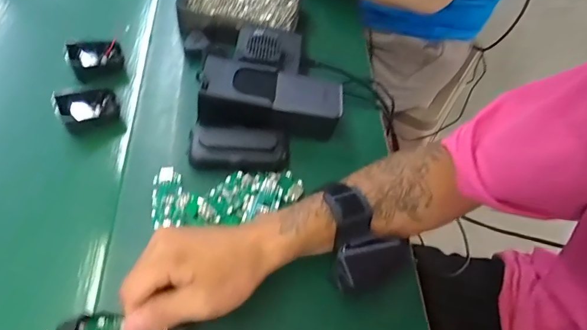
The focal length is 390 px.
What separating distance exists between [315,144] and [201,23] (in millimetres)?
217

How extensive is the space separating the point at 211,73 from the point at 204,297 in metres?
0.237

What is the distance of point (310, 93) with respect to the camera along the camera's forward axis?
43.6cm

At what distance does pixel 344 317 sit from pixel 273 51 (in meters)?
0.288

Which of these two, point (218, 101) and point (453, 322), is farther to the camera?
point (453, 322)

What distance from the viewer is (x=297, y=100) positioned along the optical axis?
0.422m

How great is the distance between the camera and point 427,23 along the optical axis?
0.678 meters

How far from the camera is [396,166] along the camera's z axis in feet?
1.263

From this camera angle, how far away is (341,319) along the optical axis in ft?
1.187

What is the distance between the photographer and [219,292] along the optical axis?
0.928ft

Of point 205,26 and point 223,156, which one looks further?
point 205,26

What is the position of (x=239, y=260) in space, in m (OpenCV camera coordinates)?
(-0.041, 0.071, 0.293)

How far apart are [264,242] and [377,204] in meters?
0.114

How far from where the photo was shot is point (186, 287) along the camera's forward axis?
277 mm

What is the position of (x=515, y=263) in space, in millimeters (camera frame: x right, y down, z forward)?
(296, 132, 585)

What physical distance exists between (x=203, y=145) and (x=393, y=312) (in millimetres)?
245

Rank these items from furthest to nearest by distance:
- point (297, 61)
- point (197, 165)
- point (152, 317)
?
point (297, 61) > point (197, 165) > point (152, 317)

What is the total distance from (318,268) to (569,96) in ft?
0.754

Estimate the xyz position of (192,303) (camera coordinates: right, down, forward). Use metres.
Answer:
(-0.073, 0.099, 0.278)

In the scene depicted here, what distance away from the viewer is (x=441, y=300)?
53.4 cm

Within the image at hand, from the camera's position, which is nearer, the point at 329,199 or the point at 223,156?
the point at 329,199

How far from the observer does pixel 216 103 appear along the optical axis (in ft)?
1.350

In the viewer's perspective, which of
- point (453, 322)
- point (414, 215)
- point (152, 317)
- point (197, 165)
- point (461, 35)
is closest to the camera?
point (152, 317)
